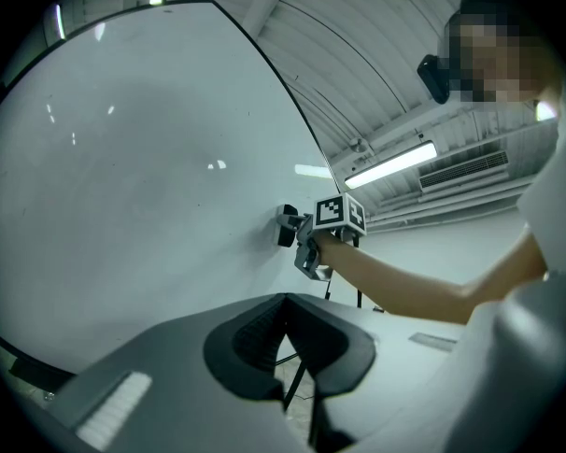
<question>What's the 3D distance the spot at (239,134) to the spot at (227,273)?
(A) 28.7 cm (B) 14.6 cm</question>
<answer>(A) 28.7 cm</answer>
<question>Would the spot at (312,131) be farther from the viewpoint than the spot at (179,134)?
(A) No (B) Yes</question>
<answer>(B) Yes</answer>
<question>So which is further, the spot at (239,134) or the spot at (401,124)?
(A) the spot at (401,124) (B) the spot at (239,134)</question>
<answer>(A) the spot at (401,124)</answer>
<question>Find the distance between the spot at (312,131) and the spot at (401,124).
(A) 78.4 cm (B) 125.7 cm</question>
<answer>(B) 125.7 cm</answer>
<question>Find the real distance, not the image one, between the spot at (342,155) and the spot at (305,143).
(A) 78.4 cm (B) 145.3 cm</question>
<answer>(B) 145.3 cm</answer>
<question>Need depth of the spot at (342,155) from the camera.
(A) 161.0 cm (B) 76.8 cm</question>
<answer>(A) 161.0 cm</answer>
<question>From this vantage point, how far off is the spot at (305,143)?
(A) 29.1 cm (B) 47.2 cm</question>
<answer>(B) 47.2 cm</answer>
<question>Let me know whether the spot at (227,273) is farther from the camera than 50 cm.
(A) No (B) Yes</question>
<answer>(A) No</answer>
